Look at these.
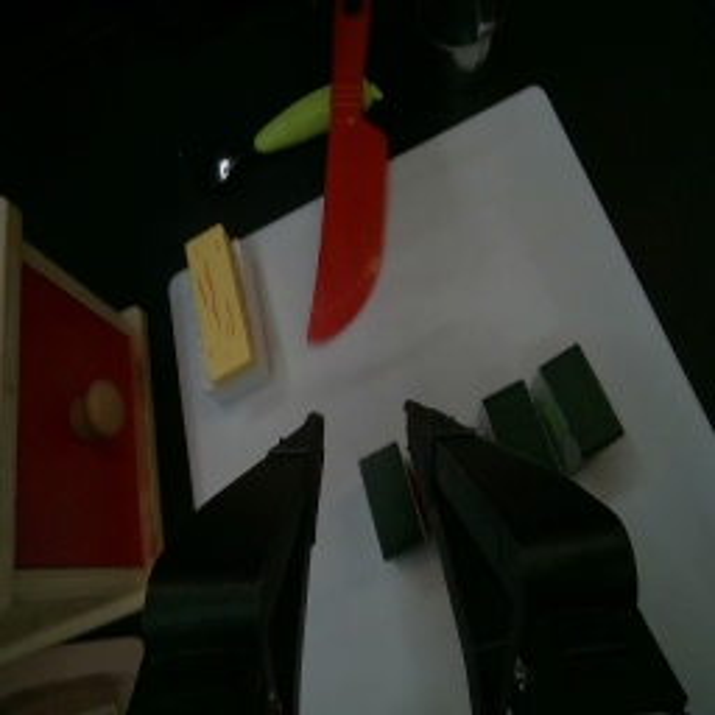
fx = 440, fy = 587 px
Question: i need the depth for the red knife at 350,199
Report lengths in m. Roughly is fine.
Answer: 0.31 metres

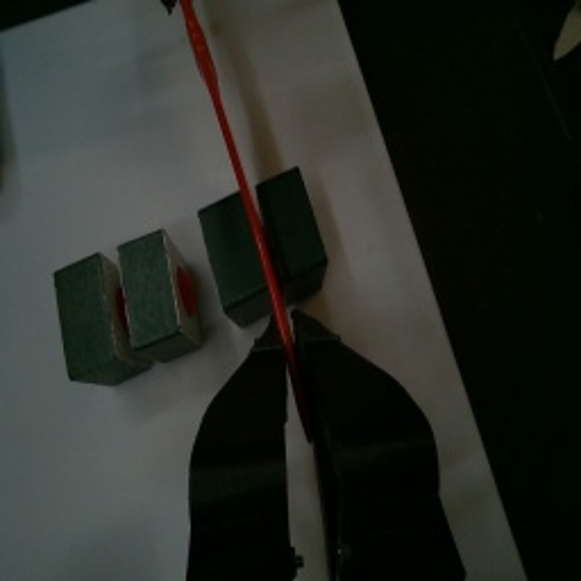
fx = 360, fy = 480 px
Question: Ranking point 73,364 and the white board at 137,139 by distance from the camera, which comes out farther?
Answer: The white board at 137,139

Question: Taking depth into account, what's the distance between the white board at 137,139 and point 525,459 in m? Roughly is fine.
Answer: 0.25 metres

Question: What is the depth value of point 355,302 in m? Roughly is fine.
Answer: 0.19 metres

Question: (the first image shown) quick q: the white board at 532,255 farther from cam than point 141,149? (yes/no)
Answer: No

